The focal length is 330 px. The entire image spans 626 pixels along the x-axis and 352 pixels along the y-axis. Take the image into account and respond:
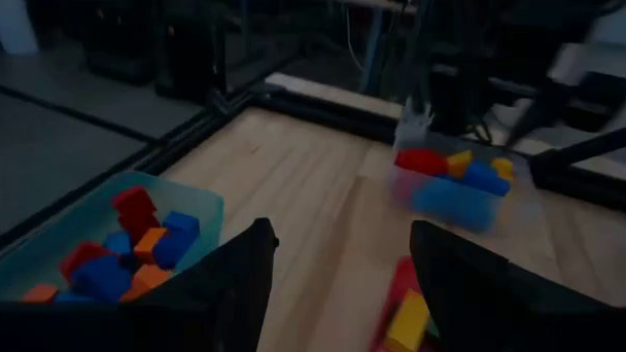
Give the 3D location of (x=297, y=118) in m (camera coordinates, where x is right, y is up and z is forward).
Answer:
(-0.030, 0.108, 0.633)

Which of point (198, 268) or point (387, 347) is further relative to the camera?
point (387, 347)

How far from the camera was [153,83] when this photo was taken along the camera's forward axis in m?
2.662

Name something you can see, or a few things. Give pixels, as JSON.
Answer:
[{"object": "teal tub", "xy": [108, 253]}, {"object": "clear tub", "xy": [454, 187]}]

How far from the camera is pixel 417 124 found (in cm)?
60.9

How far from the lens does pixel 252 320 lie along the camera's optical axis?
80mm

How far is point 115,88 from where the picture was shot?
2.521 metres

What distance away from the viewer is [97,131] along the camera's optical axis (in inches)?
80.30

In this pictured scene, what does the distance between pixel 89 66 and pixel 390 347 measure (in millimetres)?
3200

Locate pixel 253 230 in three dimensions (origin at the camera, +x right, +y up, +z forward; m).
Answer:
(-0.017, -0.016, 0.096)

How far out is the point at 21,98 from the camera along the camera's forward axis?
2.248 meters

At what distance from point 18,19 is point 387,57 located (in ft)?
10.504

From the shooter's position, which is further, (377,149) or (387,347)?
(377,149)

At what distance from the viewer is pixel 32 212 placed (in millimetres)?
1473

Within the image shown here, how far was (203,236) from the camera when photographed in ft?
0.996

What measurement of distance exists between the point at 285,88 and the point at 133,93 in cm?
225.7

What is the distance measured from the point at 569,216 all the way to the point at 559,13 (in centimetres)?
32.9

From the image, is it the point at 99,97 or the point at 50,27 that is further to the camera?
the point at 50,27
